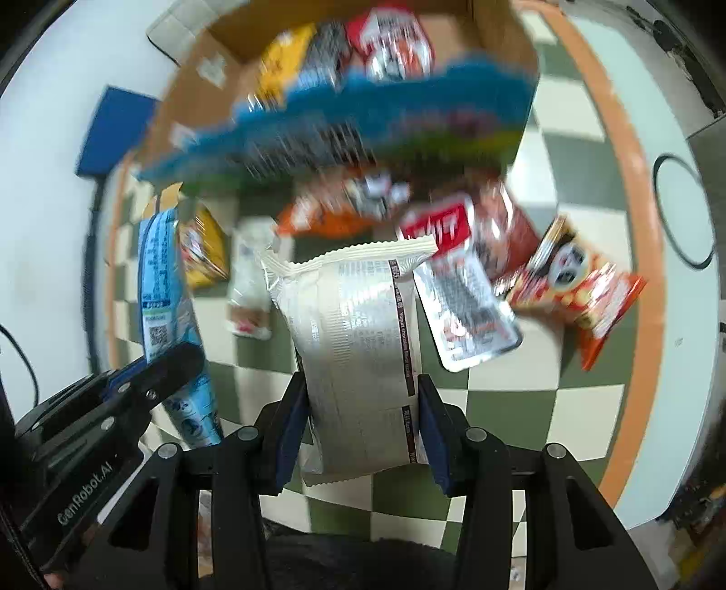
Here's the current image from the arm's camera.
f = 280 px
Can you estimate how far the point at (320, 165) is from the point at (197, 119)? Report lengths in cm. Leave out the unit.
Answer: 22
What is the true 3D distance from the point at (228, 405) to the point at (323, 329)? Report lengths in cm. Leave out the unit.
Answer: 31
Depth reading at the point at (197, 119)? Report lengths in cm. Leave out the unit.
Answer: 26
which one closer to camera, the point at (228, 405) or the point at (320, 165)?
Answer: point at (320, 165)
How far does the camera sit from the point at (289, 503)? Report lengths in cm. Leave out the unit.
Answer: 31
